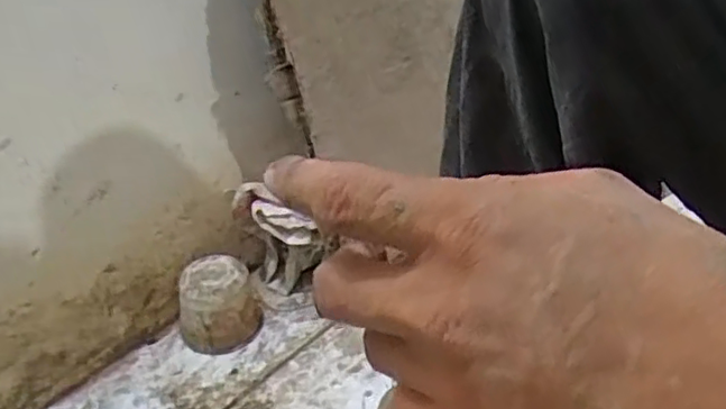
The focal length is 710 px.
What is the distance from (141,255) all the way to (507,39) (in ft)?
1.773

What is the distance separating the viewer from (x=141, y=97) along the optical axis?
0.760 metres

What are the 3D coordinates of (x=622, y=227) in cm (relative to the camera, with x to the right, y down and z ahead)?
(6.9, 0.6, 19.0)

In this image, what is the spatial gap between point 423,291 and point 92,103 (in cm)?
61.5

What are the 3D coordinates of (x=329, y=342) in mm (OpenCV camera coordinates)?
(-38, 156, 816)

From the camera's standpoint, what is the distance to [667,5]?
13.91 inches

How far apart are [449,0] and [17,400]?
2.128 feet

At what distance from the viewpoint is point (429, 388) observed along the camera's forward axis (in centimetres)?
21.3

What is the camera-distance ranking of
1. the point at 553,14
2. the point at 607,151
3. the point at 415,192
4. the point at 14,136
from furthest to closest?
1. the point at 14,136
2. the point at 607,151
3. the point at 553,14
4. the point at 415,192

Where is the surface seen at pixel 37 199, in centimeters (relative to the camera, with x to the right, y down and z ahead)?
(-31.8, -0.5, 70.0)

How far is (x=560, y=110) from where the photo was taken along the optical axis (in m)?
0.397

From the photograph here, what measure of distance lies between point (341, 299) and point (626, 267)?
0.284 feet

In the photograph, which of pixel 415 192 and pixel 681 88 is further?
pixel 681 88

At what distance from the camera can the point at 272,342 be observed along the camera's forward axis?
2.705ft

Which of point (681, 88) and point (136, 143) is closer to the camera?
point (681, 88)

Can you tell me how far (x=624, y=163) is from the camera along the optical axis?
40.3 cm

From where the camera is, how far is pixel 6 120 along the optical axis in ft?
2.156

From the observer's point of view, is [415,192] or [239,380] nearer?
[415,192]

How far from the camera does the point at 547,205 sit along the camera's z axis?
193 mm

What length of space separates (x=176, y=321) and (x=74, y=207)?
19.0cm

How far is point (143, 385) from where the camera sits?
77.2 centimetres

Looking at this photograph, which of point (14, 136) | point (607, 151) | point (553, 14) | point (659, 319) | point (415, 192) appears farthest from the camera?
point (14, 136)

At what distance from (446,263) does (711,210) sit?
0.263 metres
